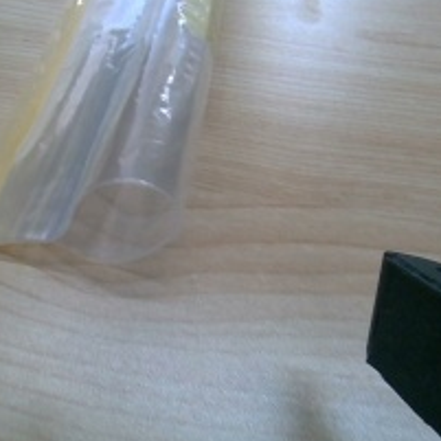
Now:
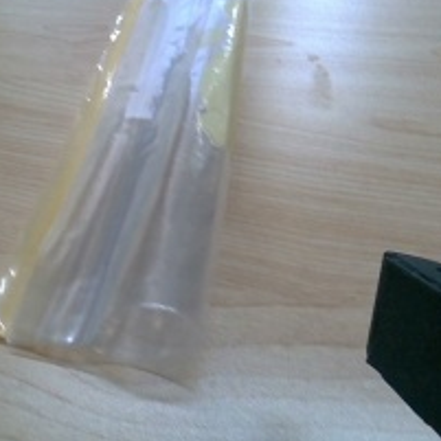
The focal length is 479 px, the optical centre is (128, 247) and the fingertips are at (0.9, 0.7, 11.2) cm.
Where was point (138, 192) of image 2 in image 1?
[116, 97]
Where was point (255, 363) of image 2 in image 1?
[238, 260]
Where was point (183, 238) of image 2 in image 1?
[161, 139]
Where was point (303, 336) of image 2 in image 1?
[287, 234]
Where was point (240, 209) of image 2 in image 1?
[220, 117]
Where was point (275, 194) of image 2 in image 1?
[258, 102]
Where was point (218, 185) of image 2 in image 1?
[196, 88]
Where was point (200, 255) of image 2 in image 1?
[178, 156]
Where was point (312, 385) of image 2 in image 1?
[295, 279]
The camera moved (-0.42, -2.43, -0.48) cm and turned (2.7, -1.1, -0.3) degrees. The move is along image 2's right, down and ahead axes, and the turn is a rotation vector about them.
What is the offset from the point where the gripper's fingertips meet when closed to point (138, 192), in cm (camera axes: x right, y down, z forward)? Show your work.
In image 1: (116, 97)
Lens distortion: small
With the camera's turn undone = (116, 97) rotated by (-2.7, 1.1, 0.3) degrees = (126, 121)
Disparity in y = 121 - 192 = -71 px
Pixels from centre = 121 - 247 = -126 px
Depth = (focal length * move down - pixels from centre * move ahead) / disparity = (479 * (-2.43) - (-126) * (-0.48)) / (-71) = (-1163.97 - 60.48) / (-71) = -1224.45 / (-71) = 17.2 cm
Right of the camera = (x - centre x) * depth / focal length = (138 - 128) * 17.2 / 479 = 0.4 cm
Down from the camera = (y - centre y) * depth / focal length = (192 - 247) * 17.2 / 479 = -2.0 cm
From the fingertips = (right, down, depth) - fingertips = (0.4, -2.0, 17.2) - (0.9, 0.7, 11.2) = (-0.5, -2.7, 6.0) cm
If I closed now, would that point be between the fingertips? no
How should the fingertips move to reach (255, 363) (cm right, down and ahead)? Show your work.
In image 1: (238, 260)
Lens distortion: small
With the camera's turn undone = (238, 260) rotated by (-2.7, 1.1, 0.3) degrees = (248, 283)
Disparity in y = 283 - 363 = -80 px
Pixels from centre = 283 - 247 = 36 px
Depth = (focal length * move down - pixels from centre * move ahead) / disparity = (479 * (-2.43) - 36 * (-0.48)) / (-80) = (-1163.97 - (-17.28)) / (-80) = -1146.69 / (-80) = 14.3 cm
Right of the camera = (x - centre x) * depth / focal length = (255 - 128) * 14.3 / 479 = 3.8 cm
Down from the camera = (y - centre y) * depth / focal length = (363 - 247) * 14.3 / 479 = 3.5 cm
From the fingertips = (right, down, depth) - fingertips = (3.8, 3.5, 14.3) - (0.9, 0.7, 11.2) = (2.9, 2.8, 3.1) cm
If I closed now, would that point be between the fingertips? no
